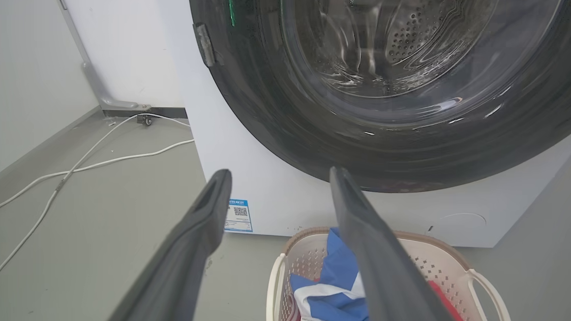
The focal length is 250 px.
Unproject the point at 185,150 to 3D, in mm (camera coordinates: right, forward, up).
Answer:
(-360, 908, 38)

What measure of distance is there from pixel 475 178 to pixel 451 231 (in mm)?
211

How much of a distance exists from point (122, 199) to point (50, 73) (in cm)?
53.9

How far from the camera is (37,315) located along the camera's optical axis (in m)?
0.479

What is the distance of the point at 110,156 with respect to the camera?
2.942ft

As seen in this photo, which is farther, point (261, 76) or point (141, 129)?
point (141, 129)

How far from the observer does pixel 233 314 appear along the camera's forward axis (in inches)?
18.54

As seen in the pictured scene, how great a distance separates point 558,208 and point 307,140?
78.0 cm

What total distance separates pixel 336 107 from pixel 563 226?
71.0 centimetres

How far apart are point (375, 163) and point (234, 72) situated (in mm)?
230

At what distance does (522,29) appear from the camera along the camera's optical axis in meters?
0.282

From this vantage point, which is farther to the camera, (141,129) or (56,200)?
(141,129)

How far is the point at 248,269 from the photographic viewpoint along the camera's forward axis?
1.760 feet

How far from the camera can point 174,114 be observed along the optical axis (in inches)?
43.21

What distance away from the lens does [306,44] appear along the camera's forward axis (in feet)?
1.095

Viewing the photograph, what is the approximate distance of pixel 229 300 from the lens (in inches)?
19.30

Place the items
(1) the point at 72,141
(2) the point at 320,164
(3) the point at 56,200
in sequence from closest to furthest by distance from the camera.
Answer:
(2) the point at 320,164 < (3) the point at 56,200 < (1) the point at 72,141

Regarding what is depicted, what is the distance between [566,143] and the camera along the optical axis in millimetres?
345

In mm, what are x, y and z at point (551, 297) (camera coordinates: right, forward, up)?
(536, 454, -279)

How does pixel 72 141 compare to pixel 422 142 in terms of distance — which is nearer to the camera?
pixel 422 142

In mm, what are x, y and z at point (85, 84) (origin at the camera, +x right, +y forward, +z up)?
(-788, 971, 301)

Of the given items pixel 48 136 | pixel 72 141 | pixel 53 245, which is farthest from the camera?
pixel 72 141

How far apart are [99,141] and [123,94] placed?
226mm
